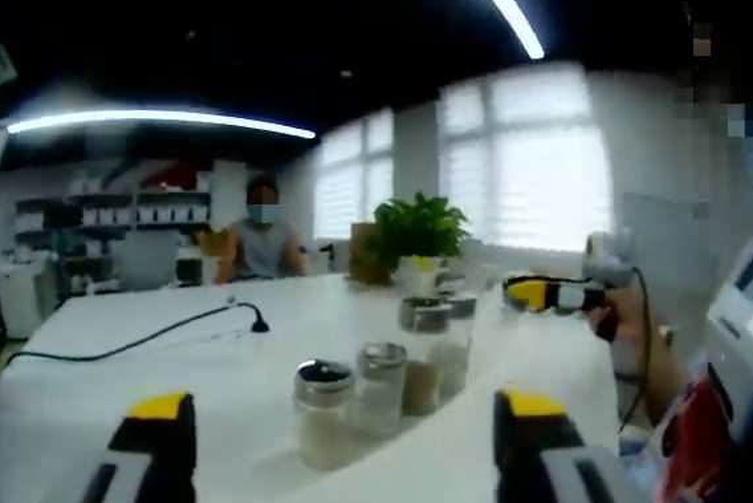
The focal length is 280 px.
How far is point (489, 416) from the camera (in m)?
0.248
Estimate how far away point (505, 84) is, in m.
1.871
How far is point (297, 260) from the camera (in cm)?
190.5
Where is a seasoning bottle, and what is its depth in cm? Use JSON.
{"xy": [321, 382], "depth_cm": 18.1}
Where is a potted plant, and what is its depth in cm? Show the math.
Pixel: (419, 234)
Edges: (390, 200), (440, 262)
Size in pixels = sqrt((440 - 390)^2 + (262 - 200)^2) = 80 px
Real size: about 29.9 cm
Depth = focal length * real size / size in pixels = 280 * 29.9 / 80 = 104.7 cm
